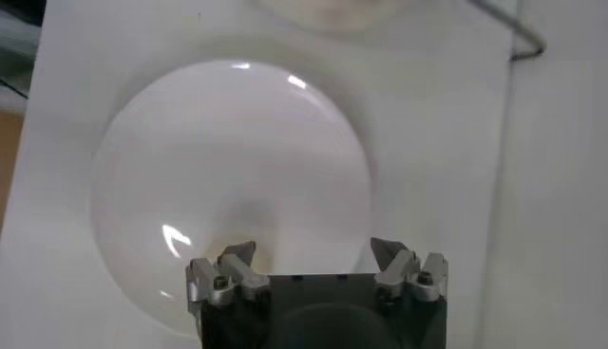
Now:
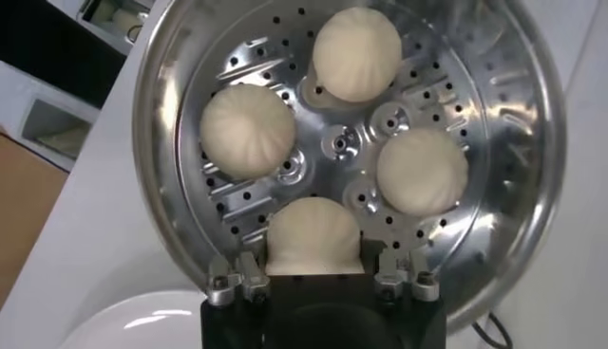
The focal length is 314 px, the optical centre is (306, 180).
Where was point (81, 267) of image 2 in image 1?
[97, 74]
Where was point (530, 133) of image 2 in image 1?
out of view
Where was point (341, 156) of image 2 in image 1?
out of view
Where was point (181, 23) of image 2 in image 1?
out of view
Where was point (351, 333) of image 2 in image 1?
on the gripper
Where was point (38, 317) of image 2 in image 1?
[65, 133]
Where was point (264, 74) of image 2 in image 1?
out of view
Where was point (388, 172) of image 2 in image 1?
out of view
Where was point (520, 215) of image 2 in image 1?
out of view
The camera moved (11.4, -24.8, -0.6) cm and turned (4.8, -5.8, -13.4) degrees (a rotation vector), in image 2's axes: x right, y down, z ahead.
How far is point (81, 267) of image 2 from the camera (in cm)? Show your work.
Same point in image 1: (97, 74)
Lens distortion: small
Without the rotation = (97, 74) rotated by (-4.8, 5.8, 13.4) degrees = (169, 69)
Shift in y = 69 - 267 = -198 px
Pixels from centre = 69 - 180 = -111 px
Depth = (focal length * move down - pixels from centre * move ahead) / shift = (314 * (-24.8) - (-111) * (-0.6)) / (-198) = (-7787.2 - 66.6) / (-198) = -7853.8 / (-198) = 39.7 cm
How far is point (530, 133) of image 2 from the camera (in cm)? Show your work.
Same point in image 1: out of view, so can't triangulate
Depth ≈ 23.5 cm
